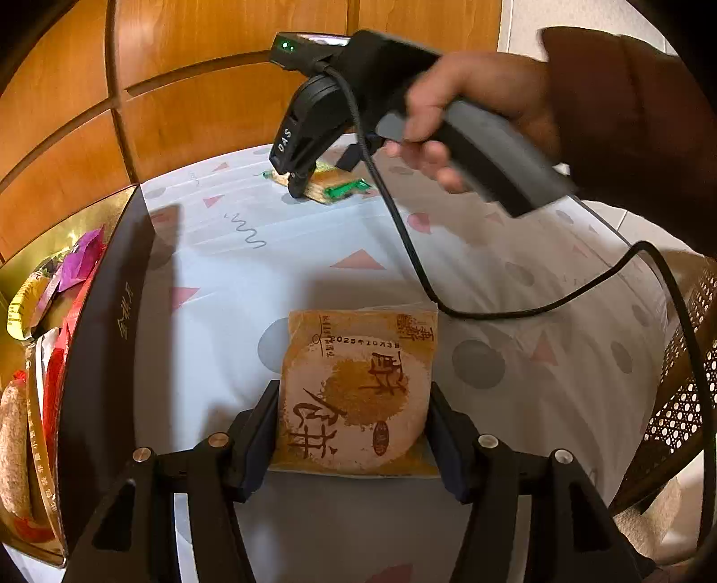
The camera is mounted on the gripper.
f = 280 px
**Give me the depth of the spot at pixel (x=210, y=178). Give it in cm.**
28.4

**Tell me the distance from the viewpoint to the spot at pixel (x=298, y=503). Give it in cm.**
9.0

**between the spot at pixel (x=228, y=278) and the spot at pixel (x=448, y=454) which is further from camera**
spot at pixel (x=228, y=278)

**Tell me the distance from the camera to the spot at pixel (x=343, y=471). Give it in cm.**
8.5

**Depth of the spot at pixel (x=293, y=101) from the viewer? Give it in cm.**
13.3

